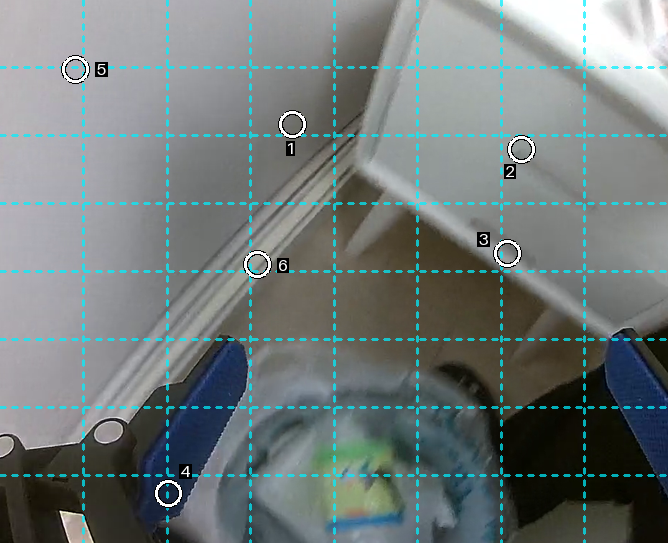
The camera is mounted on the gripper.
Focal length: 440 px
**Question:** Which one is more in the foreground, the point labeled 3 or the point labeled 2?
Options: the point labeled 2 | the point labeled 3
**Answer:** the point labeled 2

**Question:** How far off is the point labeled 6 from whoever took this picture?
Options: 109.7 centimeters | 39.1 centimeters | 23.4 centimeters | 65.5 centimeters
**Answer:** 65.5 centimeters

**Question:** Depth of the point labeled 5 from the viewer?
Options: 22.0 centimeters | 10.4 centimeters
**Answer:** 22.0 centimeters

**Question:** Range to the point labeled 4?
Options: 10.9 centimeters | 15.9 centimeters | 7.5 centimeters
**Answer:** 7.5 centimeters

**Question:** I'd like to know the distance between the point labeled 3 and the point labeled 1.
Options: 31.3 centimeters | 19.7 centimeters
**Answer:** 31.3 centimeters

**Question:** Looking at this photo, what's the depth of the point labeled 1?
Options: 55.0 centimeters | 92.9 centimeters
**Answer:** 55.0 centimeters

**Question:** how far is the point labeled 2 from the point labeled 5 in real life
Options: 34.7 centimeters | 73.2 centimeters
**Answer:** 34.7 centimeters

